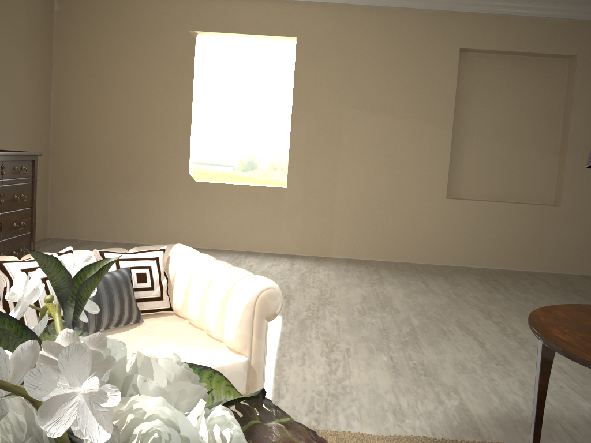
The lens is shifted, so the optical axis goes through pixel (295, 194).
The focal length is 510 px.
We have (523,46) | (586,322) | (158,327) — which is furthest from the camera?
(523,46)

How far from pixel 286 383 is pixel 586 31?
164 inches

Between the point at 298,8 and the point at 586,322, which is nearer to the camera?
the point at 586,322

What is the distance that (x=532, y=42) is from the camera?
177 inches

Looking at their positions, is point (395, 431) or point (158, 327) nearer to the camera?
point (158, 327)

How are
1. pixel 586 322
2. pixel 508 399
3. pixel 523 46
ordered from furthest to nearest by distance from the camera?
1. pixel 523 46
2. pixel 508 399
3. pixel 586 322

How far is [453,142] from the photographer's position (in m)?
4.71

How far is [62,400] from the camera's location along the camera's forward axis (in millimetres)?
345

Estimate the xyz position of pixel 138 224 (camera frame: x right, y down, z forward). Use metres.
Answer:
(-1.43, 0.27, 4.68)

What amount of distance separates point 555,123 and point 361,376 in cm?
357

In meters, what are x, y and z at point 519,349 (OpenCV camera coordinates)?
(1.15, 0.80, 2.61)

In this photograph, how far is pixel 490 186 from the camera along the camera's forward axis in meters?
4.74

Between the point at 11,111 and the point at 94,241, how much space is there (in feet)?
4.37

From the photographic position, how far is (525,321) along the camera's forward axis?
311 cm

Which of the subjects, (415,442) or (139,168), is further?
(139,168)

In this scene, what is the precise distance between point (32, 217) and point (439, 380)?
9.46 ft

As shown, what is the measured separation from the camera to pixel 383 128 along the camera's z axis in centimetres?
457

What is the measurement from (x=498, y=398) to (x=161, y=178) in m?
3.43

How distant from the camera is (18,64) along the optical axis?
13.3ft

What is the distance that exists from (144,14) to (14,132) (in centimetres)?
150

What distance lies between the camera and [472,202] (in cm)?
460

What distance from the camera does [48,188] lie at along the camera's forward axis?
4661mm

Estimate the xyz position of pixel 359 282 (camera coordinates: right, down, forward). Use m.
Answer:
(0.47, 0.66, 3.80)
